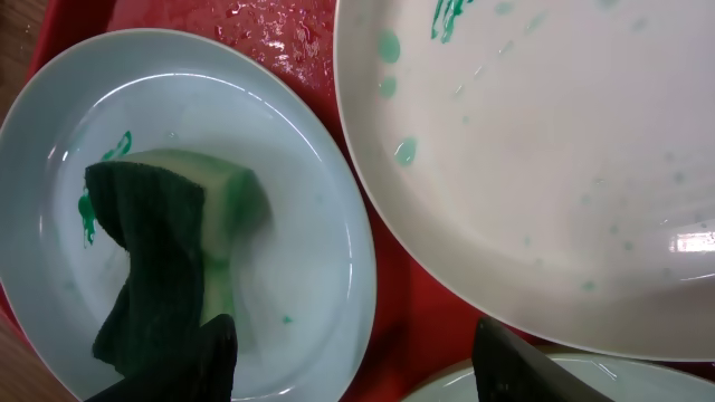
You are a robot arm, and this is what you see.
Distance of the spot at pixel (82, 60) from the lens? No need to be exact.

0.15 metres

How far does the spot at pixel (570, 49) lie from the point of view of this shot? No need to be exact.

0.12 metres

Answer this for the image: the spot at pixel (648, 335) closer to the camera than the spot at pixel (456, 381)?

yes

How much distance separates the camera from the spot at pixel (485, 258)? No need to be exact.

0.14 metres

